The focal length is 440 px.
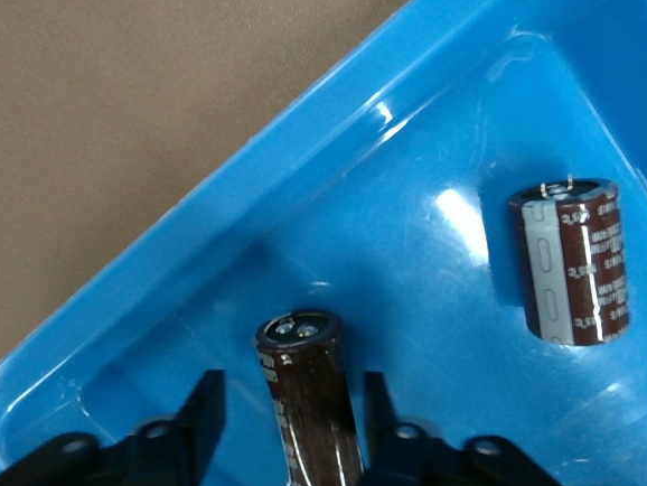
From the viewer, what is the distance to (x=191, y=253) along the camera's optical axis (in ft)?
0.40

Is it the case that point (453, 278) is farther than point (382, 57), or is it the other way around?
point (453, 278)

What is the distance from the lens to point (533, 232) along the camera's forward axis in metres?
0.13

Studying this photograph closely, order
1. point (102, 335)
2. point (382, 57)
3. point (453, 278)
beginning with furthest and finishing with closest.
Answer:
point (453, 278)
point (102, 335)
point (382, 57)

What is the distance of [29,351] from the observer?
0.431 ft

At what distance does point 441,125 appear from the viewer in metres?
0.14

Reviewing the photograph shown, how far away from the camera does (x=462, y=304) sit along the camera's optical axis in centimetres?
15.5

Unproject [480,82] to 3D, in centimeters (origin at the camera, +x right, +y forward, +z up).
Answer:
(5.0, 13.6, 5.1)

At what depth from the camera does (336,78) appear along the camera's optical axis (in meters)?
0.11

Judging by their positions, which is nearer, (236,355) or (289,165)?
(289,165)

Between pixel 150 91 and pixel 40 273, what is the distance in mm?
79

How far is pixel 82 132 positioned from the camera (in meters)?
0.14

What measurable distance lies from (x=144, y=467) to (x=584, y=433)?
162mm

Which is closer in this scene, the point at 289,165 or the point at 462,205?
the point at 289,165

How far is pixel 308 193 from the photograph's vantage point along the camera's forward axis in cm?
14.5

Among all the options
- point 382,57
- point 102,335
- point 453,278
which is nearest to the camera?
point 382,57

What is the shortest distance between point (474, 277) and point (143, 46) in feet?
0.44

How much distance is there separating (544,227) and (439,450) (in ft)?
0.23

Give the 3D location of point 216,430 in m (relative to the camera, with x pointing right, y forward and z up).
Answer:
(-0.036, 0.147, -0.064)

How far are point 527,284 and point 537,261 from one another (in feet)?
0.03

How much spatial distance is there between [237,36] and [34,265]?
110 millimetres

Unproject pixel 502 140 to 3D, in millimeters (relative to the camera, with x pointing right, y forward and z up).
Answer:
(58, 141, 33)

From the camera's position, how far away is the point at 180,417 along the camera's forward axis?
0.12 m
